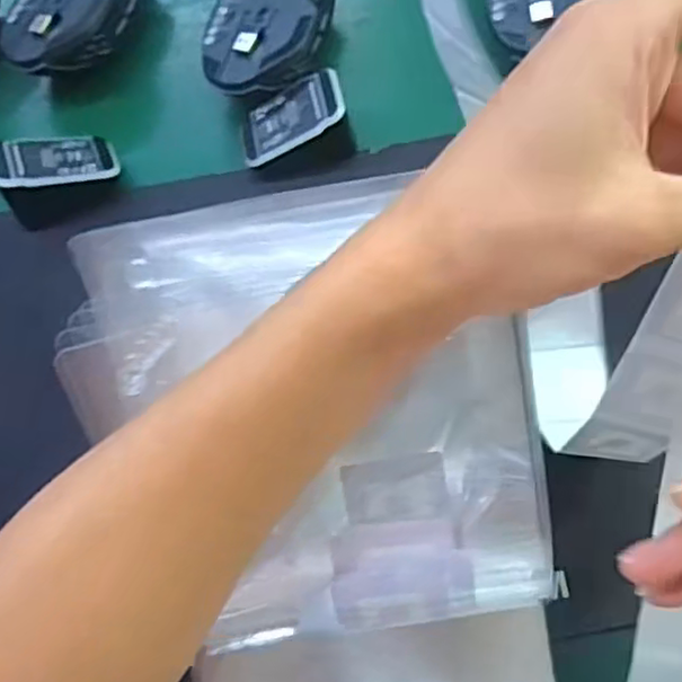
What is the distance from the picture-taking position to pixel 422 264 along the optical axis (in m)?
0.20

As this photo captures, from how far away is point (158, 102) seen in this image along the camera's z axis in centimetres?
56.4

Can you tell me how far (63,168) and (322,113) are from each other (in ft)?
0.51

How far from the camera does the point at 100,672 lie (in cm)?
22.5

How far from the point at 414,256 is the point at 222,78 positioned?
11.81 inches

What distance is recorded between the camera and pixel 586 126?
7.18 inches

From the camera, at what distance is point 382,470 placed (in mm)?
285

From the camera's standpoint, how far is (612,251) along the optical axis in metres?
0.19

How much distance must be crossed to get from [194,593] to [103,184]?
29.9cm

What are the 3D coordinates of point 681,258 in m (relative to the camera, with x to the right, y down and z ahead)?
(0.125, -0.030, 0.254)

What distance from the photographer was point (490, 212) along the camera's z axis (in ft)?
0.62

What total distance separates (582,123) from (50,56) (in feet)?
1.28

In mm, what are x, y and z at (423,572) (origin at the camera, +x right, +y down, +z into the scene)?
(31, 83, 257)

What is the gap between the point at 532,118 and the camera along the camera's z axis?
0.19m

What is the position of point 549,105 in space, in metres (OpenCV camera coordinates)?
(0.056, -0.062, 0.187)

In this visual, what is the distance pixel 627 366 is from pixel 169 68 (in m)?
0.43

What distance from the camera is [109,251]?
27.5 cm

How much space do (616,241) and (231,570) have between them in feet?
0.52
